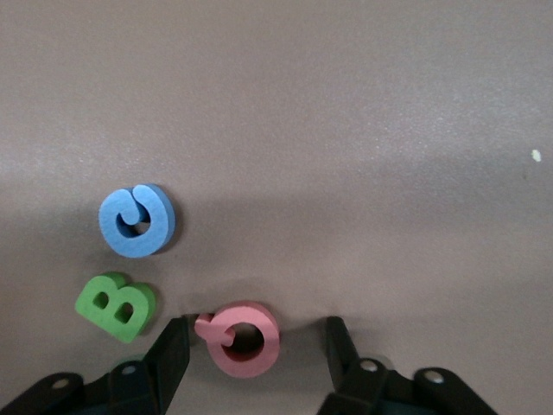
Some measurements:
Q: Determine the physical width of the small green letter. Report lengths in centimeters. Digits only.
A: 3.2
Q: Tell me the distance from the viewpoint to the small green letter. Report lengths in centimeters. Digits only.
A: 15.0
